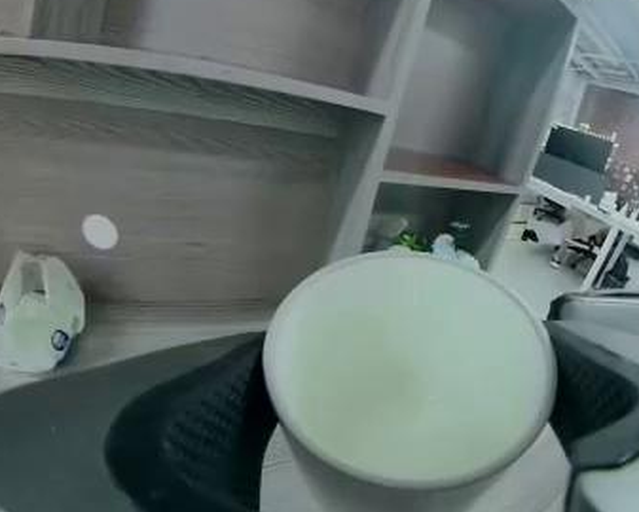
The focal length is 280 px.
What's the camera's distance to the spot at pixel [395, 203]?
46.5 cm
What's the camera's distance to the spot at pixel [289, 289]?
50.0 cm
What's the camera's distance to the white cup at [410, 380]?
9.7 cm
